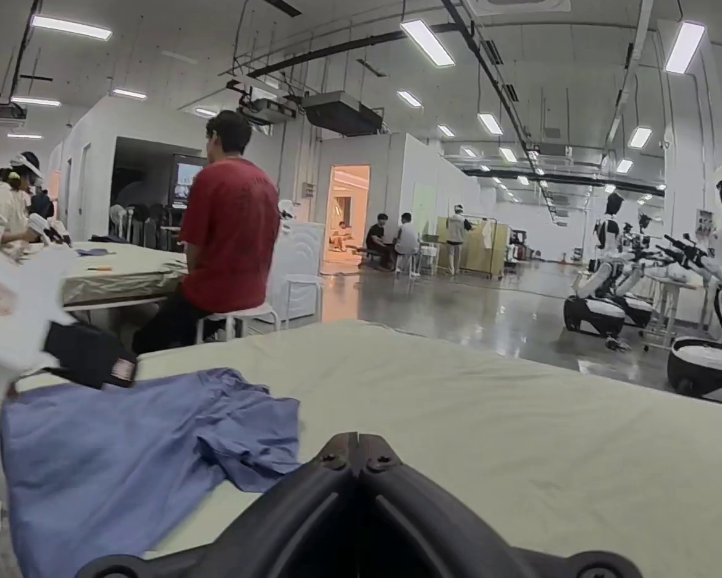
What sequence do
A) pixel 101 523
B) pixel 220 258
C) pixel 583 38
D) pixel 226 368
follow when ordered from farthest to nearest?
pixel 583 38, pixel 220 258, pixel 226 368, pixel 101 523

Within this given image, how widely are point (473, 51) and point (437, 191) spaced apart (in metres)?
3.945

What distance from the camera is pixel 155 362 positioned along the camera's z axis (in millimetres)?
730

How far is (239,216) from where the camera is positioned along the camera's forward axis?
127.3cm

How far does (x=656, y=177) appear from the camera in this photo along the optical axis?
19.259ft

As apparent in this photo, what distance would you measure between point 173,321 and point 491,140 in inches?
327.75

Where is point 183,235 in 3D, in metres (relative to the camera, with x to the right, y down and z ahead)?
(-0.688, -0.210, 1.246)

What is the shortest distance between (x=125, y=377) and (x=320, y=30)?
749.8 centimetres

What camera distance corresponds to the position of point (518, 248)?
289.77 inches

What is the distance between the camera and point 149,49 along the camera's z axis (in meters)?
5.955

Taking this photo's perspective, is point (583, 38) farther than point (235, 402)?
Yes

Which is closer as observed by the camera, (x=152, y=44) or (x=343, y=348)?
(x=343, y=348)

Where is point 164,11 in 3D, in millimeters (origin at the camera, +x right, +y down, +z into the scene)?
(-3804, -5433, 4732)

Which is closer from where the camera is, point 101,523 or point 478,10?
point 101,523

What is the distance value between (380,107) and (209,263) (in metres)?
7.961

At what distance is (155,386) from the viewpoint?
1.935 feet

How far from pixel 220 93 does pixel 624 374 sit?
8780 millimetres

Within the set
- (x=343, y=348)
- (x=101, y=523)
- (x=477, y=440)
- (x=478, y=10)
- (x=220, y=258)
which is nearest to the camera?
(x=101, y=523)

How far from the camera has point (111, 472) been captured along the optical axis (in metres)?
0.342

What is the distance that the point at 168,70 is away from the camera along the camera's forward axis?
6.588 meters

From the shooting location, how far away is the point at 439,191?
797.7 cm

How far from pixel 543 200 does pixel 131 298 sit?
8155 mm

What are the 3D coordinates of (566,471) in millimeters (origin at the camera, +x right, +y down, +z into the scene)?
(327, 289, 448)
